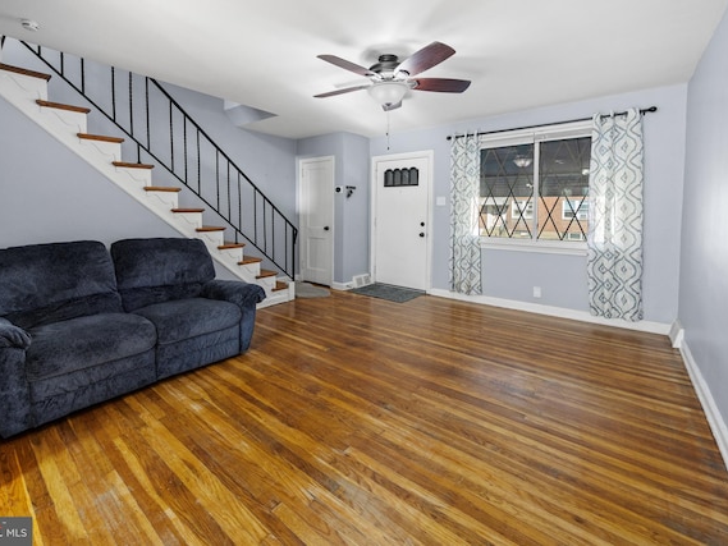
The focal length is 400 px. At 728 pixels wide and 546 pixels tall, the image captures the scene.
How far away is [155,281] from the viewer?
347 cm

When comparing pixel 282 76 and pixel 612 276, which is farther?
pixel 612 276

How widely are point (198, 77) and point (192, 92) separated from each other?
188 cm

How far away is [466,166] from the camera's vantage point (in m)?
5.38

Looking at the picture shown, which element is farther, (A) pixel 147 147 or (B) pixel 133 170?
(A) pixel 147 147

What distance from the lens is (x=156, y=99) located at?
510 centimetres

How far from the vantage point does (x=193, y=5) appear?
8.36 ft

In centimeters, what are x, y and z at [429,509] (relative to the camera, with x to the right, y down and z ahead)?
(28, 102, 174)

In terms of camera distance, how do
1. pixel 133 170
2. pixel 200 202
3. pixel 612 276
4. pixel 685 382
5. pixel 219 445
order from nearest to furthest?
pixel 219 445, pixel 685 382, pixel 133 170, pixel 612 276, pixel 200 202

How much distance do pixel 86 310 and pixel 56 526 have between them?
182cm

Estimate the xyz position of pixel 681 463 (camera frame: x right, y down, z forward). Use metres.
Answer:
(1.61, 0.97, 2.10)

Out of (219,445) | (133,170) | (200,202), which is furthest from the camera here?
(200,202)

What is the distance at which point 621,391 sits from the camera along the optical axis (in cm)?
293

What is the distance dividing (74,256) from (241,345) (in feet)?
4.77

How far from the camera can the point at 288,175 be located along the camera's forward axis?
22.4ft

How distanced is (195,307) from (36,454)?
1350mm

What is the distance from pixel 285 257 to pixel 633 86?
4900 mm

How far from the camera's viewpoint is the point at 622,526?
1668 millimetres

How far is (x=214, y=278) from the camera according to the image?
3.96 m

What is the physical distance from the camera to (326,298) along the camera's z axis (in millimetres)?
5710

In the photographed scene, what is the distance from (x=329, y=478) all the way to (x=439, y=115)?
4518mm

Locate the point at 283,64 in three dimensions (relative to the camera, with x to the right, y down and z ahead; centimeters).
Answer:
(-71, -182, 351)
